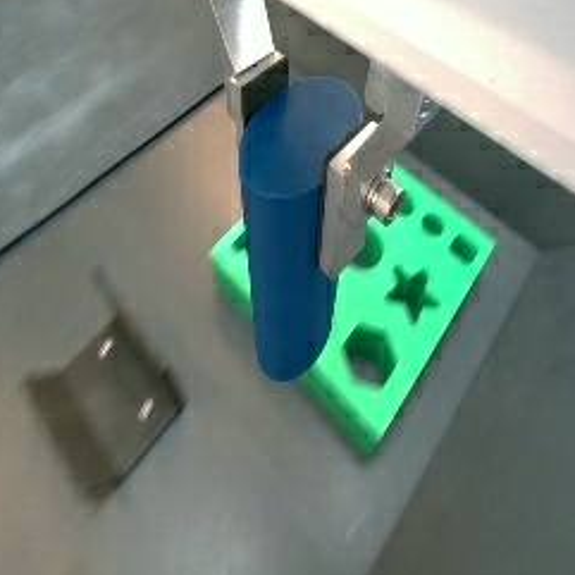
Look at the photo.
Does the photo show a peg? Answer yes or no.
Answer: Yes
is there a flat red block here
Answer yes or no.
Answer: No
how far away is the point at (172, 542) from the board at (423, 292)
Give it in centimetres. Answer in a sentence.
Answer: The point at (172, 542) lies at a distance from the board at (423, 292) of about 31.3 cm.
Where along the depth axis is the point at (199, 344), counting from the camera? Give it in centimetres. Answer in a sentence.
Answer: Judging by eye, the point at (199, 344) is 42.1 cm from the camera.
